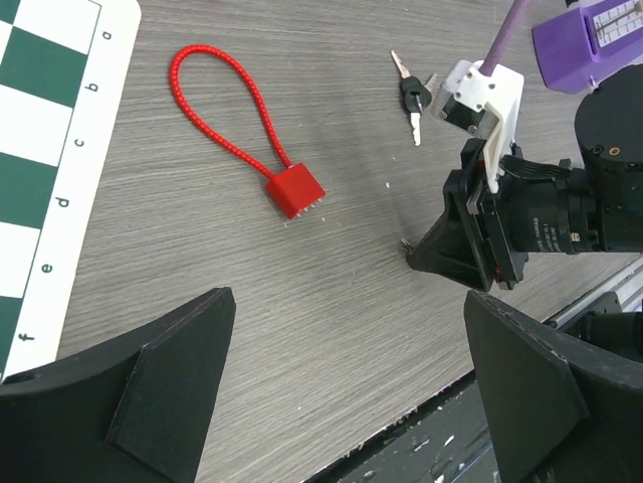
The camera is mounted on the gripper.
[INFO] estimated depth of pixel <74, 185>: 25.8 centimetres
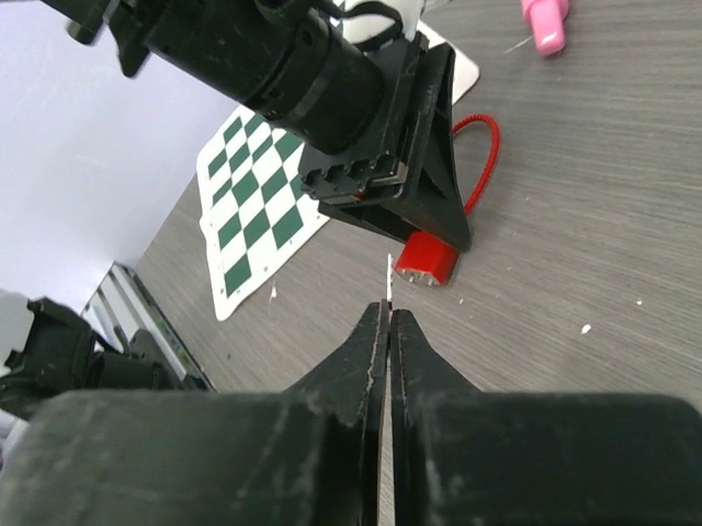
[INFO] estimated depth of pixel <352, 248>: 39.1 centimetres
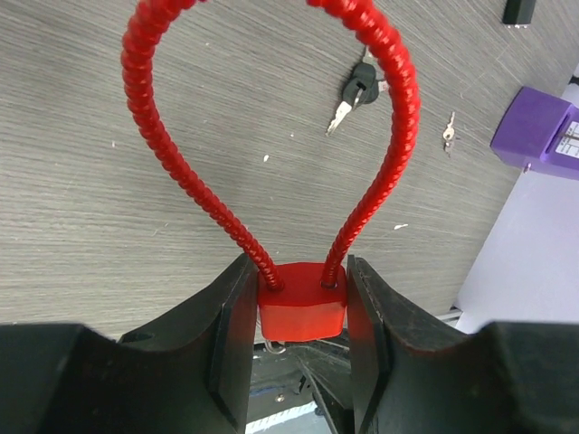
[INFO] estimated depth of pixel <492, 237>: 69.6 centimetres
